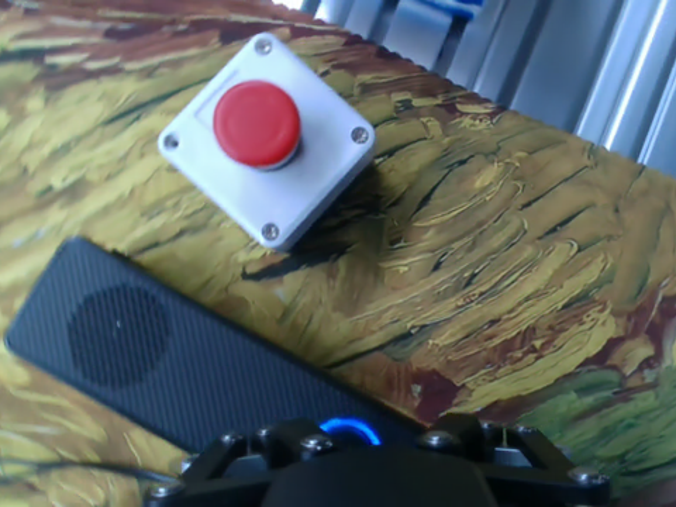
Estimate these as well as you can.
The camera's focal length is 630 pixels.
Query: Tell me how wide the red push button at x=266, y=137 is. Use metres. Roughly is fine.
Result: about 0.03 m
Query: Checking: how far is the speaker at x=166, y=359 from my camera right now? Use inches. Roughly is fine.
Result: about 11 in
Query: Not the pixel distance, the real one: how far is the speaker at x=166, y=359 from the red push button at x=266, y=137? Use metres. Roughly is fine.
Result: about 0.11 m
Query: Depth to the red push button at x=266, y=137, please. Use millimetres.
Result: about 246 mm
